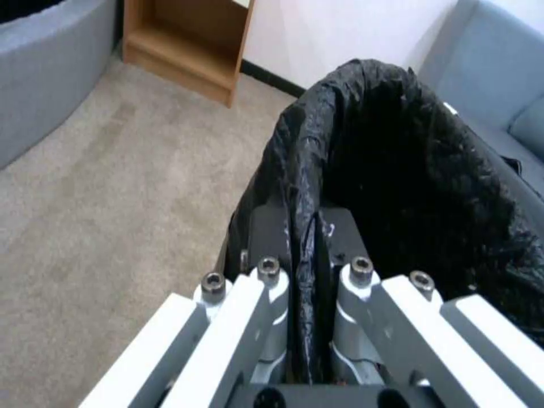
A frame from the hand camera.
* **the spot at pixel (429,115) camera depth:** 21 cm
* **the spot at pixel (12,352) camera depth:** 38 cm
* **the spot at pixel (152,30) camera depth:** 105 cm
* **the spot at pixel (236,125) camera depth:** 100 cm
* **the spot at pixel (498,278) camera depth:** 24 cm
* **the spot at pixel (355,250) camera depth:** 10 cm
